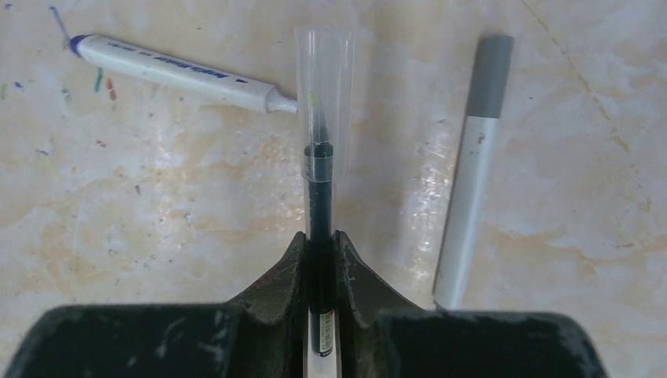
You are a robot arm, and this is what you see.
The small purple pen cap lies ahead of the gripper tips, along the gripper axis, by 7 cm.
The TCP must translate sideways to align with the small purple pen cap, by 11 cm left.
